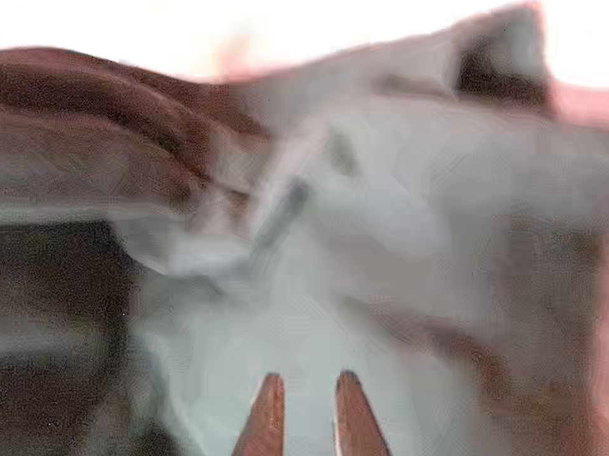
**Which one is deeper in the image, point (255, 21) or point (376, 14)? Answer in JSON.**
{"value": "point (255, 21)"}

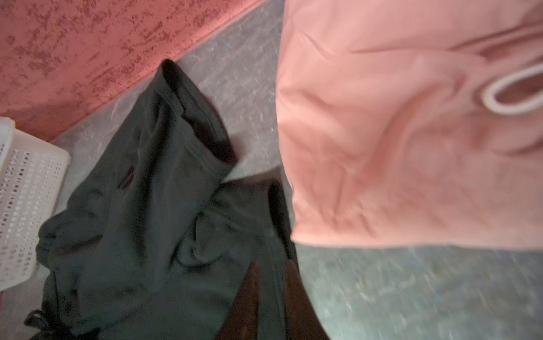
**Which one is deeper in the image, point (200, 296) or point (131, 243)? Answer in JSON.**
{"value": "point (131, 243)"}

